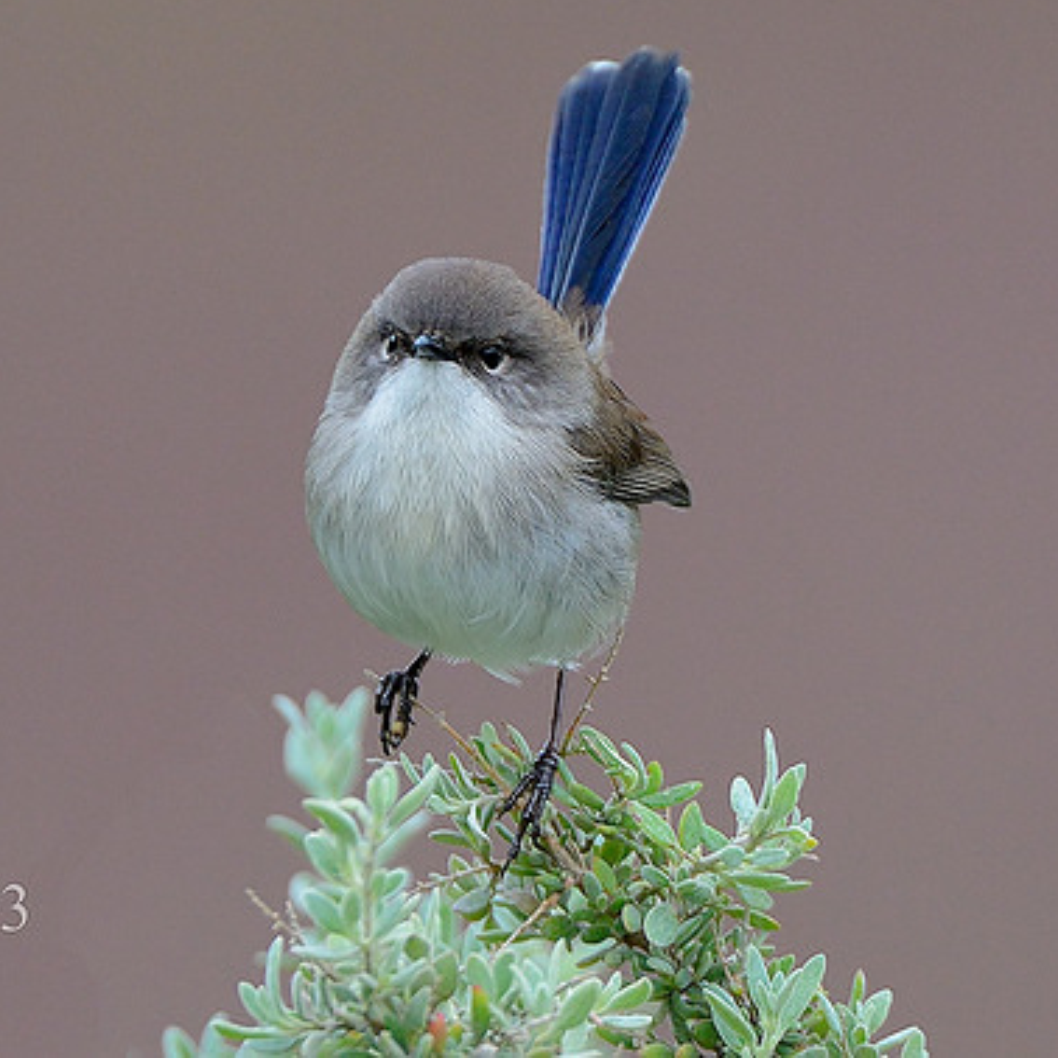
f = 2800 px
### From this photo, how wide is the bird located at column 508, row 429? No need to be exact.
47 mm

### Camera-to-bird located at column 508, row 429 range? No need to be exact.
364 mm

